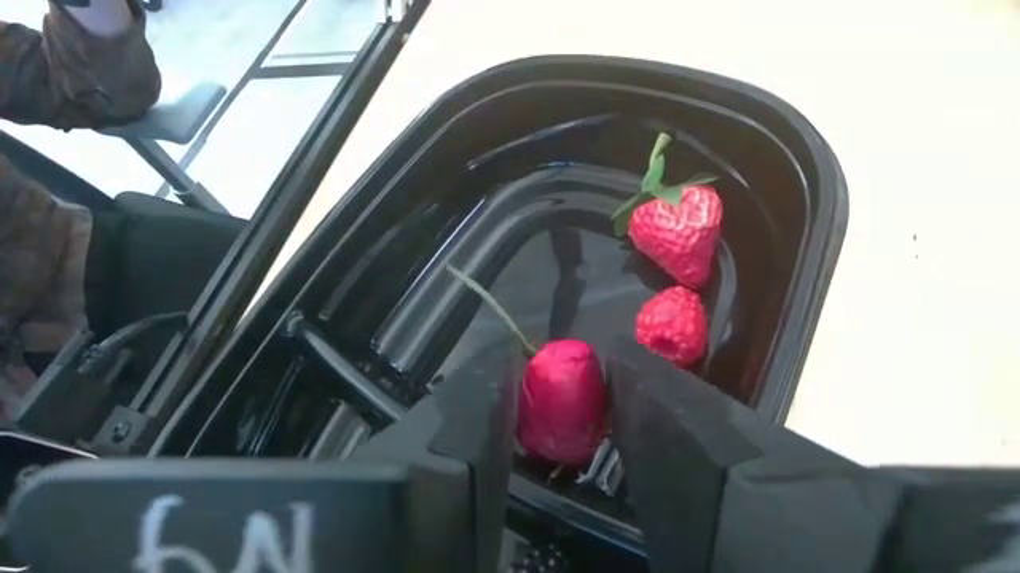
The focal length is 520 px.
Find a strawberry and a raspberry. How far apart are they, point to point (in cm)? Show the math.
Strawberry: at (678, 231), depth: about 18.0 cm
Raspberry: at (673, 323), depth: about 17.0 cm
Gap across the image: about 3.2 cm
Depth gap = 18.0 - 17.0 = 1.0 cm
Distance = sqrt(gap across the image^2 + depth gap^2) = sqrt(3.2^2 + 1.0^2) = 3.4 cm
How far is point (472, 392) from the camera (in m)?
0.079
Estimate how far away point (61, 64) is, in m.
0.530
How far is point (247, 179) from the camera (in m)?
1.555
